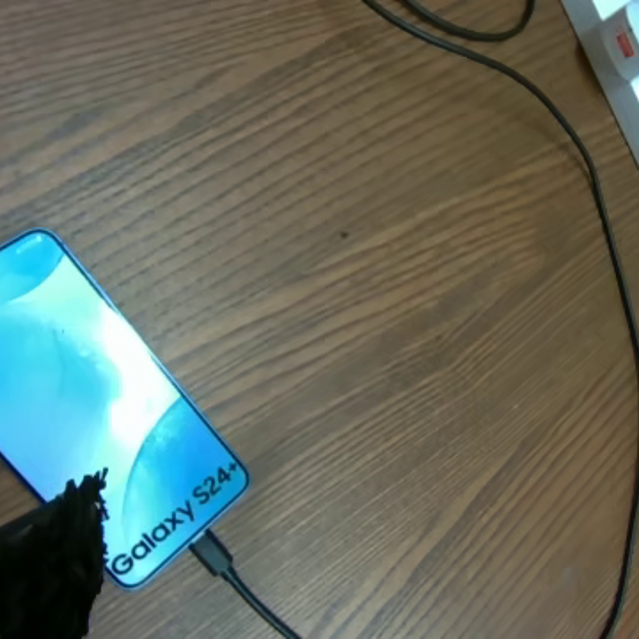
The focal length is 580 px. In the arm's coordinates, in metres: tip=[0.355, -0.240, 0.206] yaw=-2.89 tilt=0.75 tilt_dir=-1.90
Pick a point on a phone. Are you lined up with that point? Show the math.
Phone: at (20, 343)
Spot straight below the gripper: (183, 447)
Error right in the image ≈ -0.071 m
Error up in the image ≈ 0.046 m
Image right, in the arm's axes = (cos(yaw), sin(yaw)) = (cos(-2.89), sin(-2.89)) = (-0.969, -0.249)
Image up, in the arm's axes = (-sin(yaw), cos(yaw)) = (0.249, -0.969)
Move = error right × image right + error up × image up = -0.071 × (-0.969, -0.249) + 0.046 × (0.249, -0.969) = (0.080, -0.027) m
Target = tip + move = (0.355, -0.240) + (0.080, -0.027) = (0.435, -0.267) m
Length of the move = √(0.080² + (-0.027)²) = 0.084 m
Lined up (within 0.02 m)? 0.084 ≥ 0.02, so no
